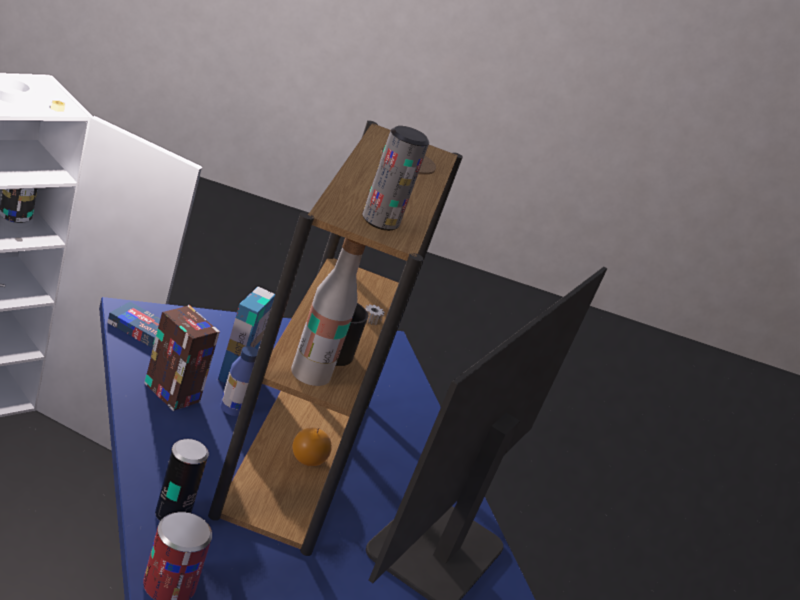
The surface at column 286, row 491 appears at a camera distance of 1.70 m.
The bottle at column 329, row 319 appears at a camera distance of 1.45 m.
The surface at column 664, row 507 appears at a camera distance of 3.58 m.
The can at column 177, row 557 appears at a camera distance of 1.39 m.
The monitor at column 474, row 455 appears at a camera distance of 1.57 m.
